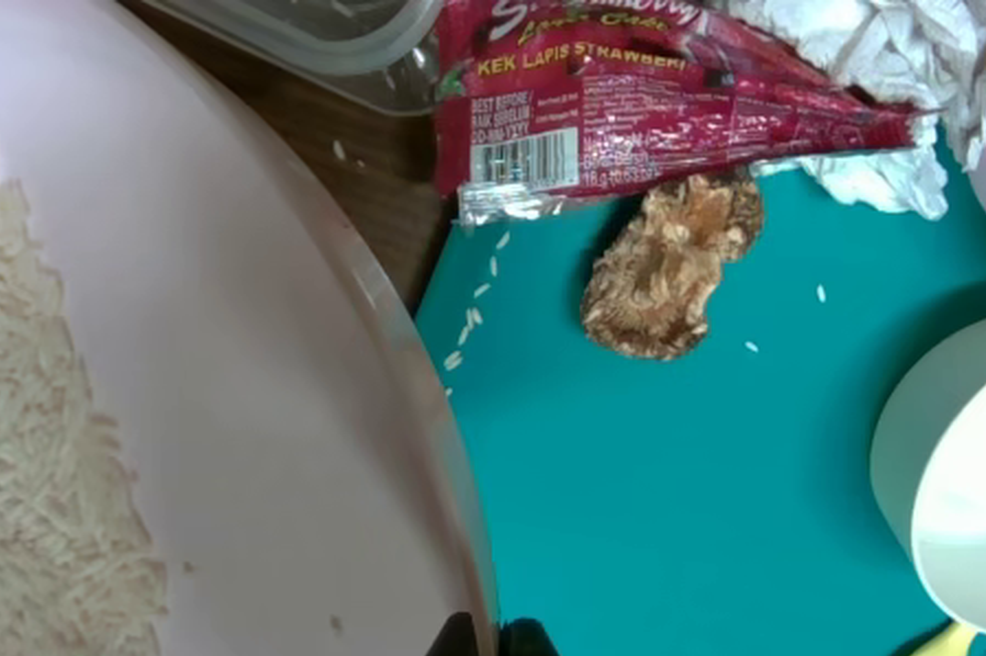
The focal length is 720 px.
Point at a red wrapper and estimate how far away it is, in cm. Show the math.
Position in the image: (611, 97)
Edges: (438, 110), (912, 110)
Size in pixels = 912 - 438 = 474 px
True size: about 12.7 cm
Depth = focal length * true size / size in pixels = 720 * 12.7 / 474 = 19.3 cm
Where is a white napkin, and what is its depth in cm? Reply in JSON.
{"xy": [947, 55], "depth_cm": 19.4}
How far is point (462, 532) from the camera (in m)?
0.098
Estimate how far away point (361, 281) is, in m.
0.099
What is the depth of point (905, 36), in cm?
19.5
